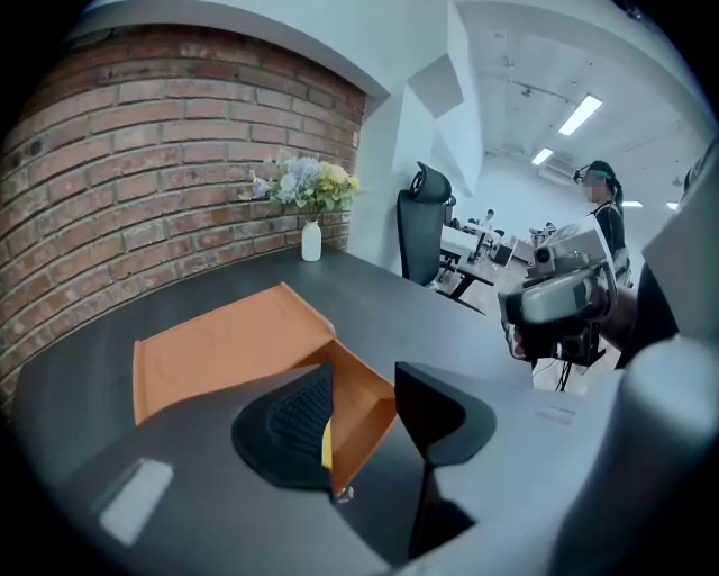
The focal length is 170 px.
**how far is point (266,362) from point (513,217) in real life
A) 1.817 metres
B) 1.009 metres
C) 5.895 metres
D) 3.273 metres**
C

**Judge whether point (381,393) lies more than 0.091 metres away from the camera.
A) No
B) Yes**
B

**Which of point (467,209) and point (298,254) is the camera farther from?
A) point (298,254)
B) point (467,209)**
B

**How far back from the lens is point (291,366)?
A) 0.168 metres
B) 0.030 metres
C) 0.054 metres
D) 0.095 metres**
A

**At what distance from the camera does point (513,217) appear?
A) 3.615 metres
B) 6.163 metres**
A

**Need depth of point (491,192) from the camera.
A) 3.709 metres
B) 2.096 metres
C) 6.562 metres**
A

